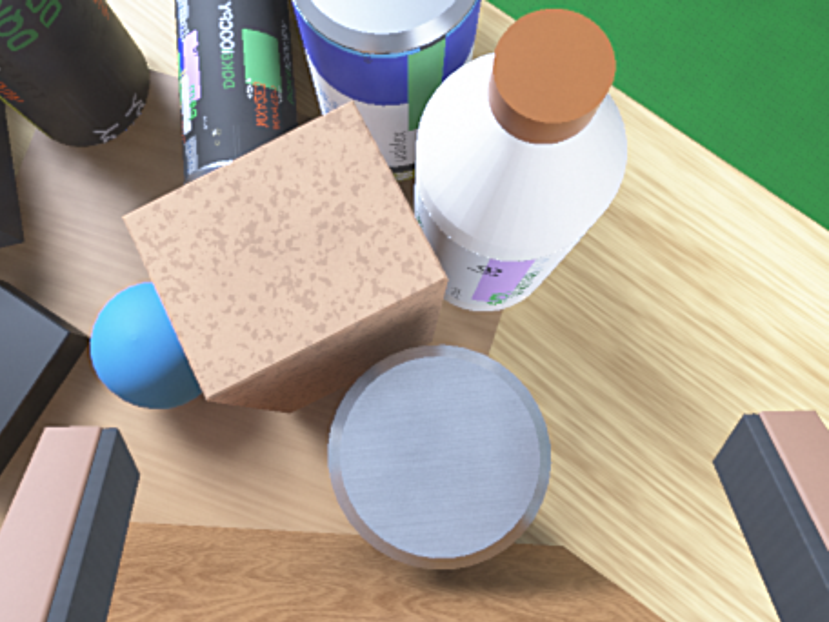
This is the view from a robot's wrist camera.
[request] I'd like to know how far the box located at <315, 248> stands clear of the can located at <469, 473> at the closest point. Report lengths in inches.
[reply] 0.4
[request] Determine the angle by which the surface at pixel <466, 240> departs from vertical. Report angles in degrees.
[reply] 1
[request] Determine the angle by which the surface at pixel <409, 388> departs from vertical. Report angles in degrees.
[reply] 90
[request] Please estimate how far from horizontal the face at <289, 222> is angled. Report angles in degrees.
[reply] 0
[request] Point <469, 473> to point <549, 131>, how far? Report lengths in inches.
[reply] 3.8
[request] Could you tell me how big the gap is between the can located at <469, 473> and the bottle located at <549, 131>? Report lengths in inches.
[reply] 1.4
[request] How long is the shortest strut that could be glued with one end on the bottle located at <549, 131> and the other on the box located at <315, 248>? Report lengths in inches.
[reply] 0.4
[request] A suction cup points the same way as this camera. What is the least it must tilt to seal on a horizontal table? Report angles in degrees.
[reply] 10
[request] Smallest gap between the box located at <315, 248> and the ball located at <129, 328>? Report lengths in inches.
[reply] 0.3
